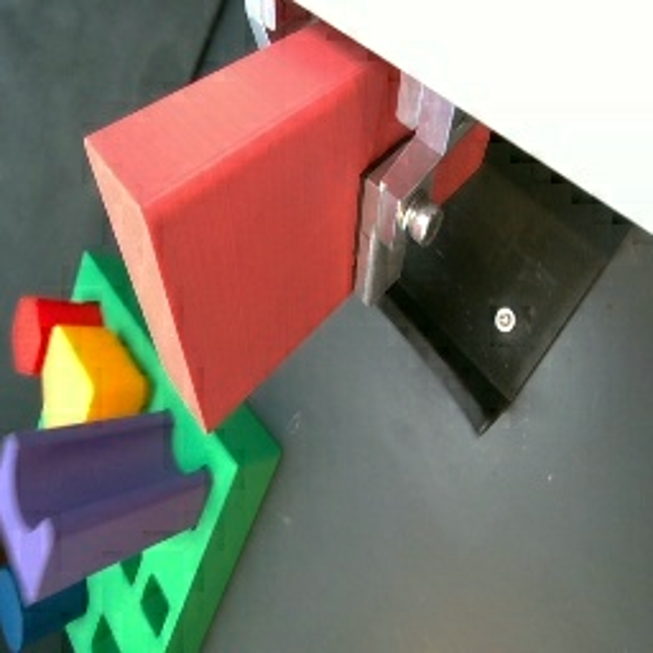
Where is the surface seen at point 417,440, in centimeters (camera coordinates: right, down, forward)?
(6.1, 5.2, 24.7)

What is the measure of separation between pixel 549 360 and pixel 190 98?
19.9 centimetres

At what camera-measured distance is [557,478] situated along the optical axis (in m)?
0.207

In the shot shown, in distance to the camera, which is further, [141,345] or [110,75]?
[110,75]

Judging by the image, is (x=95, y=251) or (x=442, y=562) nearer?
(x=442, y=562)

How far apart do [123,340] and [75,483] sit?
11.7 cm

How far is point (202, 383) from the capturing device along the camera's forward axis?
0.353ft

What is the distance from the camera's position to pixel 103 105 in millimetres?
354

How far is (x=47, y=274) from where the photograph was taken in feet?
1.310

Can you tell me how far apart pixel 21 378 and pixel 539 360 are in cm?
49.8

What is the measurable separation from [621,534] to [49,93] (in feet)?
1.542

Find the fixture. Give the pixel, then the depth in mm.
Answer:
[508,281], 215 mm

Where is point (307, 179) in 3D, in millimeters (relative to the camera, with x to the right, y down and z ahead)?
(-3, -29, 105)

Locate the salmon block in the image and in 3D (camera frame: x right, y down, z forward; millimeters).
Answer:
(243,230), at (-18, -18, 96)

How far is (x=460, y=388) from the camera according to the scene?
6.80 inches

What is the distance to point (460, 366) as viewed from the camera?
196mm

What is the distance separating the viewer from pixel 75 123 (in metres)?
0.355

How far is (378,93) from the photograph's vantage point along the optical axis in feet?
0.367

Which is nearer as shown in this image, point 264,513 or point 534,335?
point 534,335
